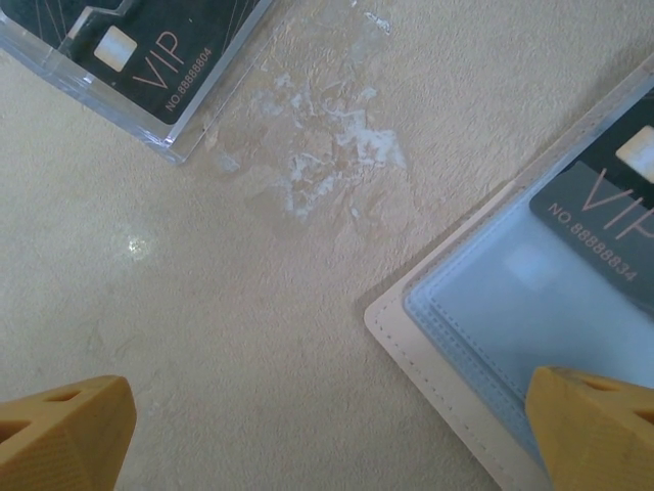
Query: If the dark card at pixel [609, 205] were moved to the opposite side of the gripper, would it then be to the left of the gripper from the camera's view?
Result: Yes.
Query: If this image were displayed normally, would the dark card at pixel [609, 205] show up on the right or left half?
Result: Right.
